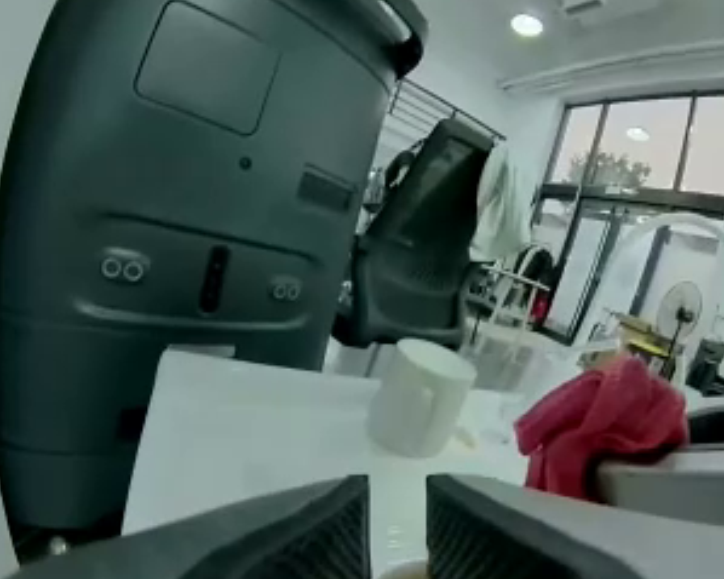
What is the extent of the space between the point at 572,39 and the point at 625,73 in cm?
109.5

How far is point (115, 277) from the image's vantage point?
1.312 ft

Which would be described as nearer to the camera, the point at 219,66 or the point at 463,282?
the point at 219,66

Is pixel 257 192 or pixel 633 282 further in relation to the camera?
pixel 633 282

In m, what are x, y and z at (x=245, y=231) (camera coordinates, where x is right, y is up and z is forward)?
(-0.160, 0.080, 0.494)

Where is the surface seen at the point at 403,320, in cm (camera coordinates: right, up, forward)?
(11.3, -8.7, 100.2)

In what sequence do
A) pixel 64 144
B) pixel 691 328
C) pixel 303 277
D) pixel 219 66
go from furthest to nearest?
pixel 691 328 → pixel 303 277 → pixel 219 66 → pixel 64 144

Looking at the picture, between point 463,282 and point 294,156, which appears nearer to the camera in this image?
point 294,156

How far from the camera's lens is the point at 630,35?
4.011m

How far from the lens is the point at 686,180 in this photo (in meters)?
3.880

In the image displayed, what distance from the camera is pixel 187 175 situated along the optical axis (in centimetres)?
42.2

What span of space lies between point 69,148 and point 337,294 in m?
0.469

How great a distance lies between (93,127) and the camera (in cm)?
34.4

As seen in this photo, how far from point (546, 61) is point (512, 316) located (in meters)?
5.088

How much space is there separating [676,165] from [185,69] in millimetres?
6095

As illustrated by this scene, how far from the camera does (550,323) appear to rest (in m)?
4.858

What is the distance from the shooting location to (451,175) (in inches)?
34.89

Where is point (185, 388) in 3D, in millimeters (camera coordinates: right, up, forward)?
(-154, -85, 297)

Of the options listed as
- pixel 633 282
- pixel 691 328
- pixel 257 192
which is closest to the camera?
pixel 257 192

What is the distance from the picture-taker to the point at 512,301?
3.914 metres

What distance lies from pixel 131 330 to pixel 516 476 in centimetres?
49.3

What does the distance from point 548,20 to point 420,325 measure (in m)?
6.361

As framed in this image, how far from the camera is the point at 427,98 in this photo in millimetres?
5868
